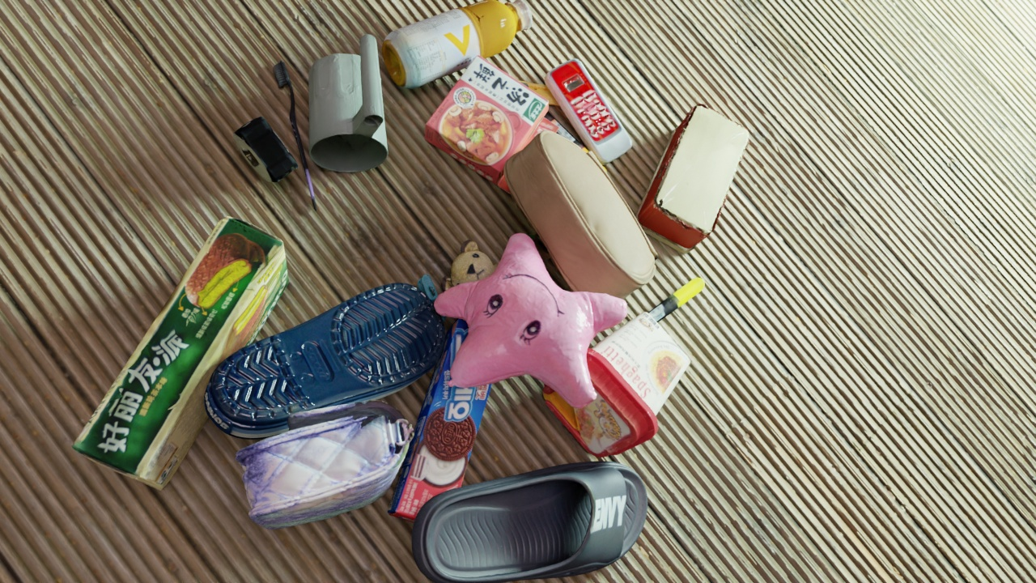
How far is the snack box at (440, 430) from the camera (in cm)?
75.5
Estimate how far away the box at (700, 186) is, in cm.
91.1
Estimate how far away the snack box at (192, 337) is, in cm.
68.6
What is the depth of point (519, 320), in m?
0.684
